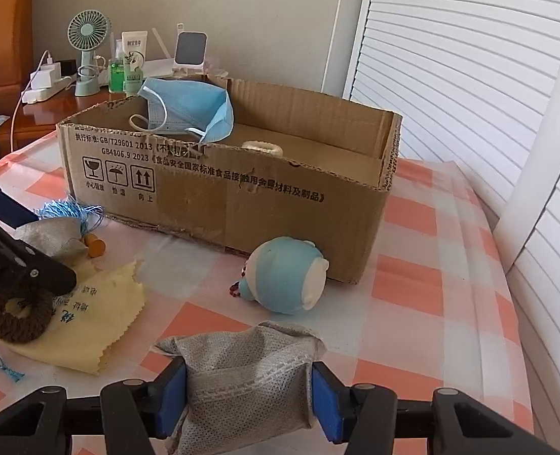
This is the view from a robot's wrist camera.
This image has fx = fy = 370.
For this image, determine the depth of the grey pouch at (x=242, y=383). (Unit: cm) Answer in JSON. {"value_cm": 12.4}
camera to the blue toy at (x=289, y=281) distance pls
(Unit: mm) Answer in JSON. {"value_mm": 209}
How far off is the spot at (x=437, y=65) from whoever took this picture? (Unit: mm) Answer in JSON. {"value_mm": 578}
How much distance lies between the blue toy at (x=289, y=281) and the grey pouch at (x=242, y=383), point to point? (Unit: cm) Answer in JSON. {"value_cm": 9.0}
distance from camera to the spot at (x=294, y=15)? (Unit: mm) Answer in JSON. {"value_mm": 928}
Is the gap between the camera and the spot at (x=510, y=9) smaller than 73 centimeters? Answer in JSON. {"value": true}
